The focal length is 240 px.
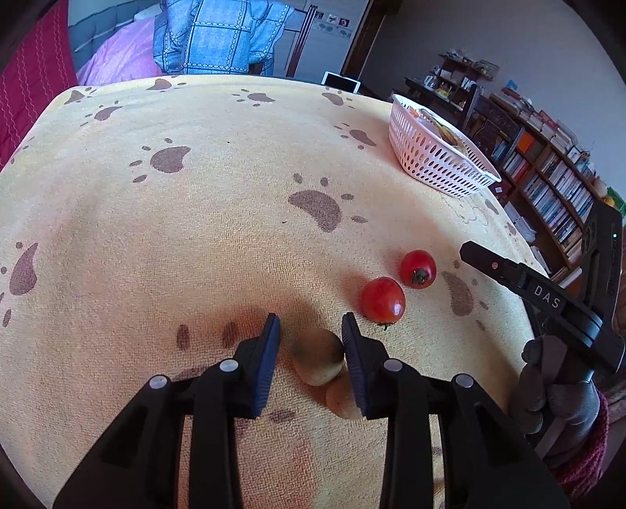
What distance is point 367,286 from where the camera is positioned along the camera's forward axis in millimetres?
146

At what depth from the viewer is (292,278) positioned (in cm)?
15.0

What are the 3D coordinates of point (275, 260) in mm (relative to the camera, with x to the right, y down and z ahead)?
(-23, 1, 153)

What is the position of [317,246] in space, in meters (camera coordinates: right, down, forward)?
(0.005, -0.009, 0.170)

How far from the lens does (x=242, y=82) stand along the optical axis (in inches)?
12.28

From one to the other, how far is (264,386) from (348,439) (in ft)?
0.23

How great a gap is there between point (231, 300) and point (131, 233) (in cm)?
8.6

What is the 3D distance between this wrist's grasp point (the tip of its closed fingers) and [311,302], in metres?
0.02

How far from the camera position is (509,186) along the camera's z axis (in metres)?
1.41

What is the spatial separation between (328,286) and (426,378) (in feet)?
0.31

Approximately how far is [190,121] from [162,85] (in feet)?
0.56

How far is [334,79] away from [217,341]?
5.201 feet

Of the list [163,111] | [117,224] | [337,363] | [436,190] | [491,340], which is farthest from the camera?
[436,190]

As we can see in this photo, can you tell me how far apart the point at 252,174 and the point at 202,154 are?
54mm

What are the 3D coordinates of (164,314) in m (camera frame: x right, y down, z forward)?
(-0.080, 0.030, 0.111)

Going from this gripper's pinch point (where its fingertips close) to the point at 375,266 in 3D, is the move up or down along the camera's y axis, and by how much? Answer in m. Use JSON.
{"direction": "up", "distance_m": 0.029}

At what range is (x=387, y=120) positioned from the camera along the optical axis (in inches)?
15.79

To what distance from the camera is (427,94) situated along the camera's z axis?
204.5 cm

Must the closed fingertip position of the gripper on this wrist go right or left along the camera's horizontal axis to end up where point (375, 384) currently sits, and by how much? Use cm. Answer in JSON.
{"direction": "right", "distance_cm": 2.1}

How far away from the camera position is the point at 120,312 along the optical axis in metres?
0.10

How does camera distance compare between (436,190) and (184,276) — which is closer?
(184,276)

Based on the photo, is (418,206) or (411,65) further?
(411,65)

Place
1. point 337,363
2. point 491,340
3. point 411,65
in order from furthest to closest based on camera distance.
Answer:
point 411,65, point 491,340, point 337,363

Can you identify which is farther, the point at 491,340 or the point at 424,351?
the point at 491,340

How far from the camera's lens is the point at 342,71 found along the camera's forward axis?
287.4 centimetres

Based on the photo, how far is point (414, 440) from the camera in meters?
0.04

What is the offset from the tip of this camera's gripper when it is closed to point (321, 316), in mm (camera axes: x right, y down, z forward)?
(7, 0, 10)
